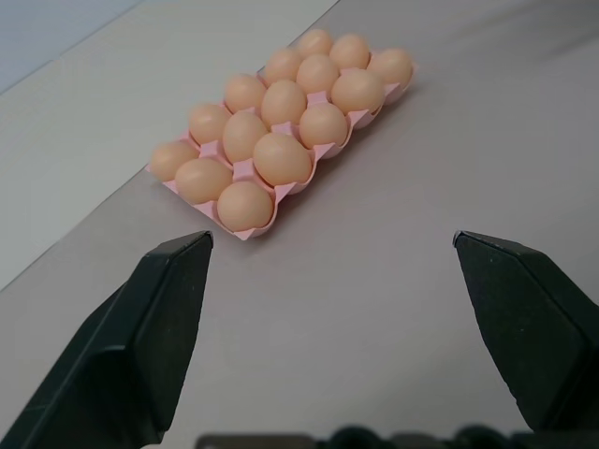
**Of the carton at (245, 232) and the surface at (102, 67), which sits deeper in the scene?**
surface at (102, 67)

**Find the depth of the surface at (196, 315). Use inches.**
3.4

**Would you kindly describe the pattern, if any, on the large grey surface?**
Plain, with no obvious pattern

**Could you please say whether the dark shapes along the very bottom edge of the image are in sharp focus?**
No, the dark shapes along the bottom edge look blurry.

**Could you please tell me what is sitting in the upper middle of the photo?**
It is a pink tray filled with light brown eggs.

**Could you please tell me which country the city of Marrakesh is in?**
Morocco

